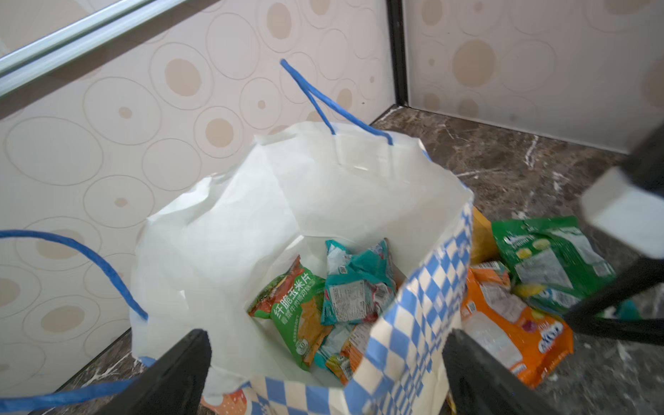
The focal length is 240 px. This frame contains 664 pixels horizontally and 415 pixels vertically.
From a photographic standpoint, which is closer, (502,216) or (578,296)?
(578,296)

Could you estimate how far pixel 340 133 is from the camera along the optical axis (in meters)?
0.267

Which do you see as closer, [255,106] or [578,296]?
[578,296]

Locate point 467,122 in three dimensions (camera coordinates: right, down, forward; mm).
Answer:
(339, -200, 608)

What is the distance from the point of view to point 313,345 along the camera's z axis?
364 mm

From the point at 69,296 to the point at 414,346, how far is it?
646mm

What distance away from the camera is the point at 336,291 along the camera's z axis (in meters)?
0.368

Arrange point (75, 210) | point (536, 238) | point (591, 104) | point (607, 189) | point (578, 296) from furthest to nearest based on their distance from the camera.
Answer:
point (591, 104) > point (75, 210) > point (536, 238) > point (578, 296) > point (607, 189)

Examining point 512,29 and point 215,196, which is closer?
point 215,196

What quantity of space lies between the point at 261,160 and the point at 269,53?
0.320 metres

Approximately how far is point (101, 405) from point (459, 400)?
639 mm

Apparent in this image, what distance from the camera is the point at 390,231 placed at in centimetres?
32.7

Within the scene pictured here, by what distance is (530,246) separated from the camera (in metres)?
0.337

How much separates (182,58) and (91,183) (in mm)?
262

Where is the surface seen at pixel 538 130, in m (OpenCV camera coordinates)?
(0.488, -0.172, 0.575)

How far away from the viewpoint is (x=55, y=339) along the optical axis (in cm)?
46.5

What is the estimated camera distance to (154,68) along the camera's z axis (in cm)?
40.1

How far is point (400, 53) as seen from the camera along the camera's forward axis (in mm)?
703

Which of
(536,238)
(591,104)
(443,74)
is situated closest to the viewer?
(536,238)

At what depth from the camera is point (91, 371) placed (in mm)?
478

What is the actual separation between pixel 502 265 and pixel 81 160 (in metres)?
0.674

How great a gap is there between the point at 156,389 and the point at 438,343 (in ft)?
0.771

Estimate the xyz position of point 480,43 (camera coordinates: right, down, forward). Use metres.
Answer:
(0.343, -0.356, 0.556)
